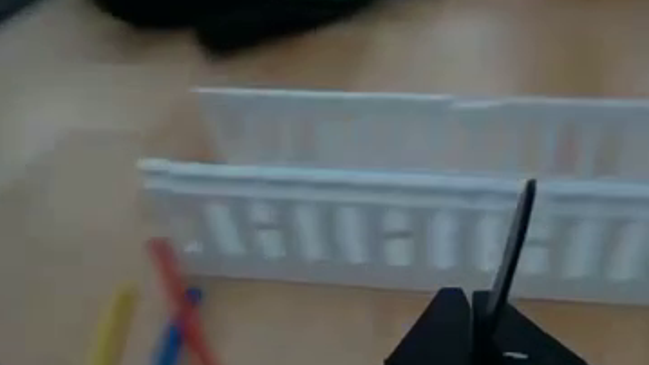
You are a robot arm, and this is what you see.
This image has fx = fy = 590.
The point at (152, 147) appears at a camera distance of 283 millimetres.
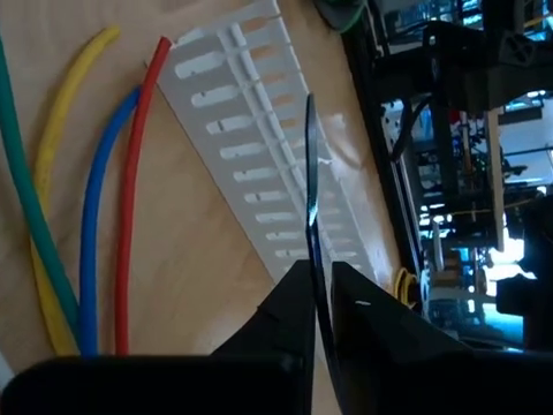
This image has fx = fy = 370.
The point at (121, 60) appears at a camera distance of 153 millimetres.
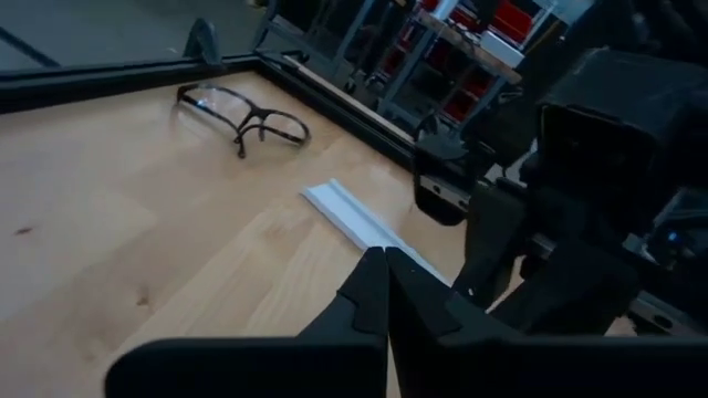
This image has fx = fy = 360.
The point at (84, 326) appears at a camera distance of 166 millimetres.
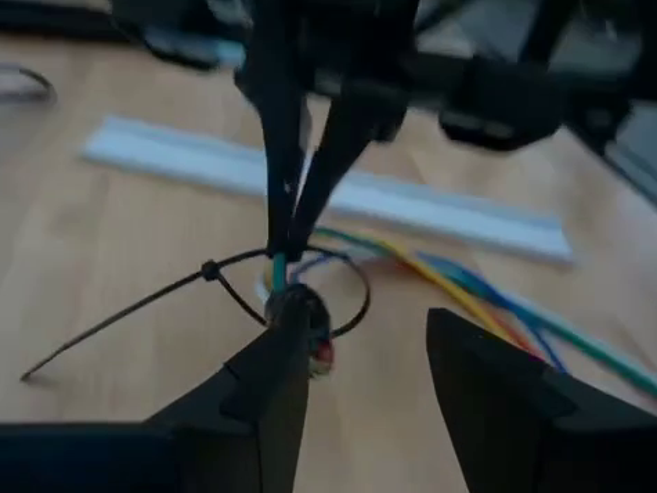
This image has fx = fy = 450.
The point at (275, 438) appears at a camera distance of 68 millimetres.
